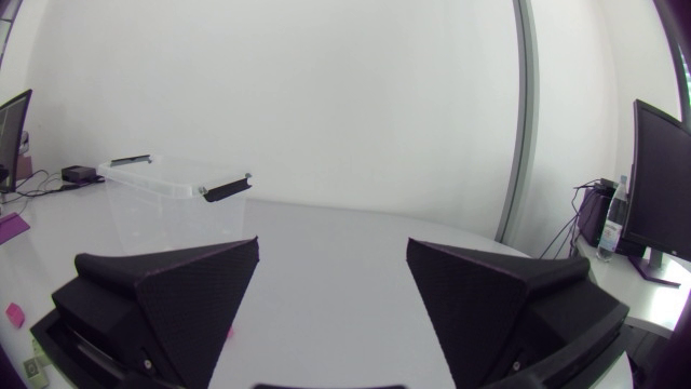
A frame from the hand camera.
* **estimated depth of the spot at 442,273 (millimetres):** 73
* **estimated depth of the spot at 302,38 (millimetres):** 697
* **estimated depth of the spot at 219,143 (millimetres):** 768
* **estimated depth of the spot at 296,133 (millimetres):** 766
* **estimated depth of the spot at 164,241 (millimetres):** 293
